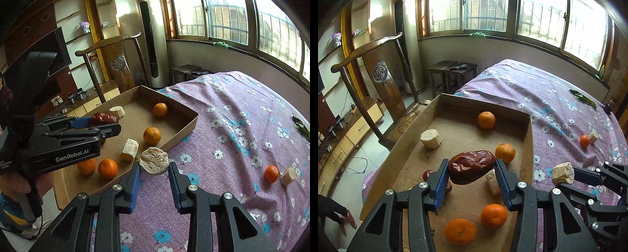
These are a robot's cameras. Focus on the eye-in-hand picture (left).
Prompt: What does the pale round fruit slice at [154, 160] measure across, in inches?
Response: Just about 1.1in.

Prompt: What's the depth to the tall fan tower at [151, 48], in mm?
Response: 1467mm or so.

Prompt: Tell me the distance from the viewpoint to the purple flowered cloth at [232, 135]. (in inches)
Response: It's roughly 8.4in from the lens.

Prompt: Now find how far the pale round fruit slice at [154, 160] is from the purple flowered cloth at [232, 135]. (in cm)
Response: About 19.4cm apart.

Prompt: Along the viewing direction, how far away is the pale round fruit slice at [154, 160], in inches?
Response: 4.6in, roughly.

